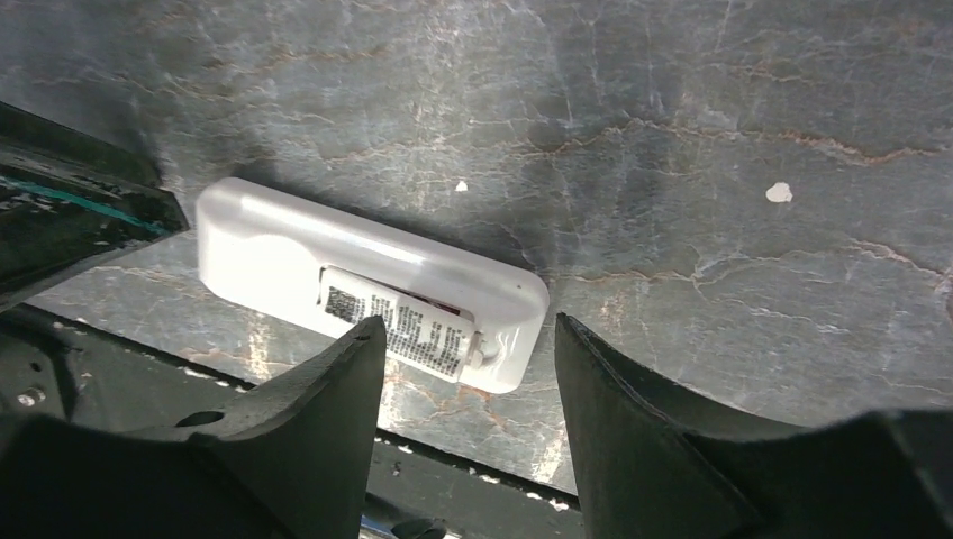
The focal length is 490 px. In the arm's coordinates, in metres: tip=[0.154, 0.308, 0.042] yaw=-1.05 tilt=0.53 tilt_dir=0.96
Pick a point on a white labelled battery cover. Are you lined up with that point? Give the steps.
White labelled battery cover: at (432, 336)
Where the gripper would land: (479, 307)
Error right in the picture ≈ -0.015 m
Error up in the picture ≈ -0.010 m
Picture right, in the arm's axes = (cos(yaw), sin(yaw)) = (cos(-1.05), sin(-1.05)) = (0.498, -0.867)
Picture up, in the arm's axes = (-sin(yaw), cos(yaw)) = (0.867, 0.498)
Move = error right × picture right + error up × picture up = -0.015 × (0.498, -0.867) + (-0.010) × (0.867, 0.498) = (-0.016, 0.008) m
Target = tip + move = (0.154, 0.308) + (-0.016, 0.008) = (0.138, 0.316) m
Length of the move = √((-0.016)² + 0.008²) = 0.018 m
Lined up (within 0.02 m)? 0.018 < 0.02, so yes
